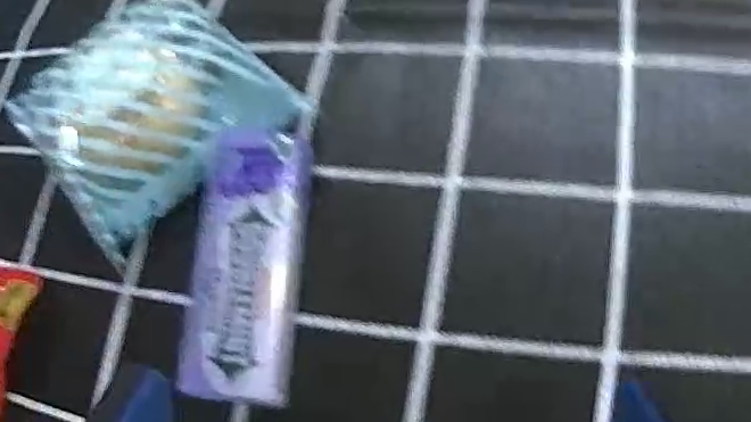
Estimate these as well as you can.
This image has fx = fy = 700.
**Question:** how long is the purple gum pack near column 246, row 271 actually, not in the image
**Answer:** 0.076 m

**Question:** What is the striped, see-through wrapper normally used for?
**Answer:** Packaging a snack.

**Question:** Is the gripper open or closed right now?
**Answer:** It looks open.

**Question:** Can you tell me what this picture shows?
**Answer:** A slightly blurry view of a purple pack, a pale blue striped wrapper and part of a red packet on a black surface with white grid lines.

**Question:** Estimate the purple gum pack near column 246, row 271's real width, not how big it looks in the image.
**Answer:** 0.029 m

